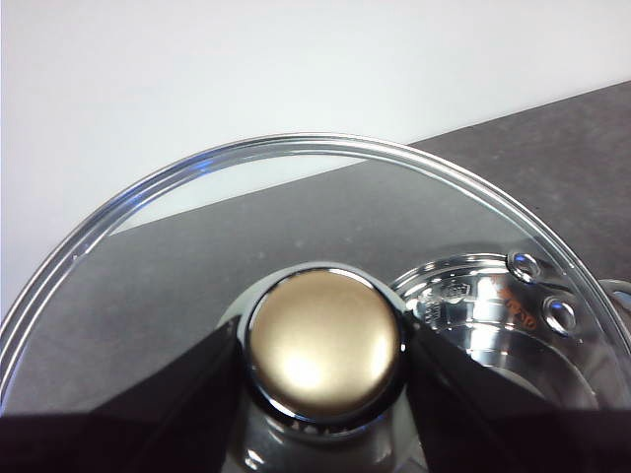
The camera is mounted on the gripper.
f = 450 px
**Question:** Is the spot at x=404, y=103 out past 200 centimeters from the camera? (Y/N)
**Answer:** N.

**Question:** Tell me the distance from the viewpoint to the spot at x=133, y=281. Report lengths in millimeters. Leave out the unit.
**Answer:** 736

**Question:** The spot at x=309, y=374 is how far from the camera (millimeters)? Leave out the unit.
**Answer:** 105

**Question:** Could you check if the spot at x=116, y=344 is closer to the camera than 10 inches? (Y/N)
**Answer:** N.

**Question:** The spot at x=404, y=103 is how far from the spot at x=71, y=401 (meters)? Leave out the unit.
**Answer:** 0.721

